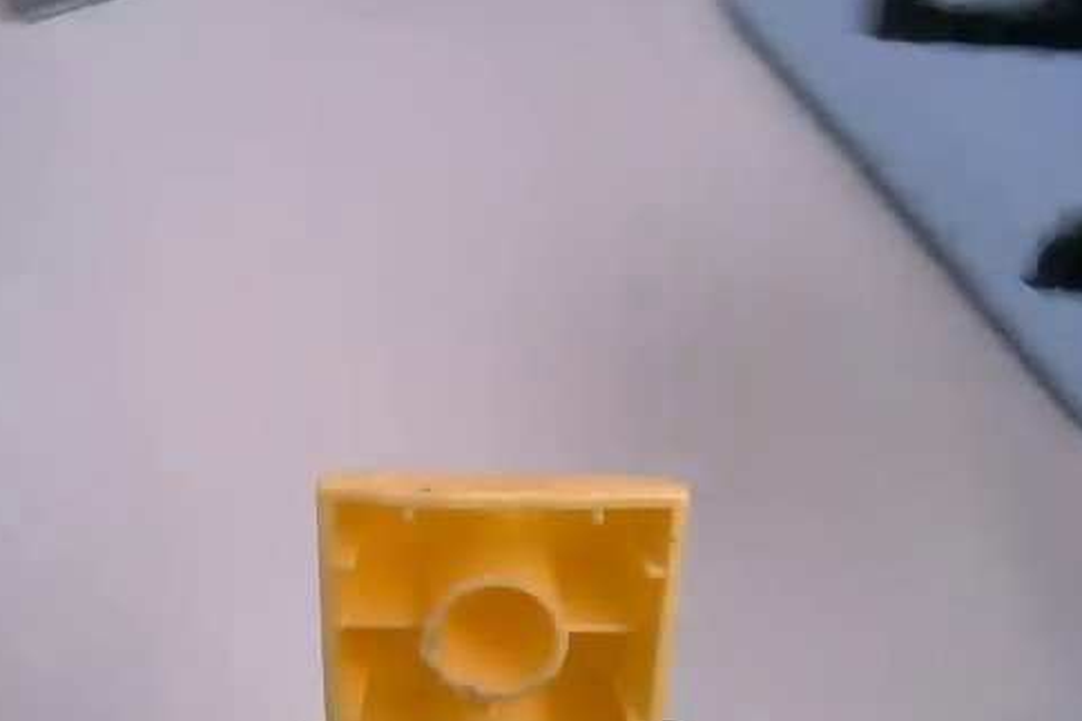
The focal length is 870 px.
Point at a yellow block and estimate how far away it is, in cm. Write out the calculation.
Pixel: (491, 556)
Edges: (326, 697), (665, 701)
Span in pixels = √((665 - 326)² + (701 - 697)²) = 339 px
Physical span ≈ 3.2 cm
Distance = focal length · physical span / span in pixels = 870 · 3.2 / 339 = 8.2 cm
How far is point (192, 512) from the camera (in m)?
0.345
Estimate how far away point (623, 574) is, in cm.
7.9
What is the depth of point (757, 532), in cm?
41.6
